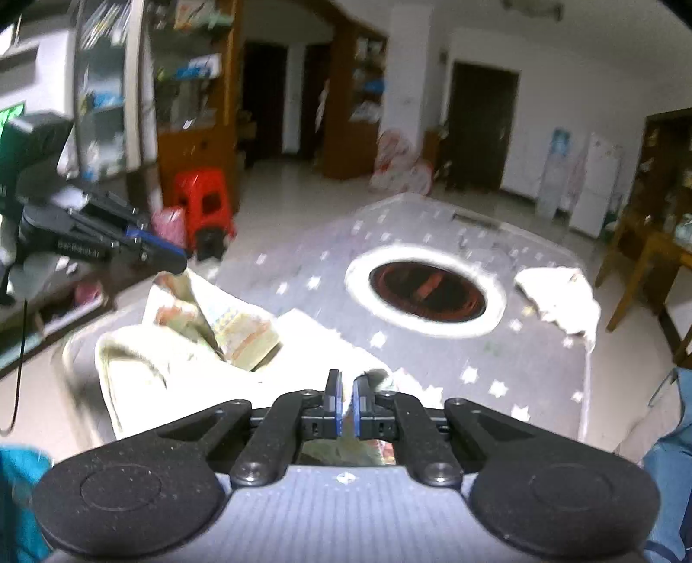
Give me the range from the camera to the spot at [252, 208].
2.86 meters.
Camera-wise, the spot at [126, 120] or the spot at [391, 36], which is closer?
The spot at [126, 120].
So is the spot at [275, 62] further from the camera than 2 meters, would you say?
Yes.
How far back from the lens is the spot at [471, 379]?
0.41 meters.
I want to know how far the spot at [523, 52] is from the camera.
3.02 meters.
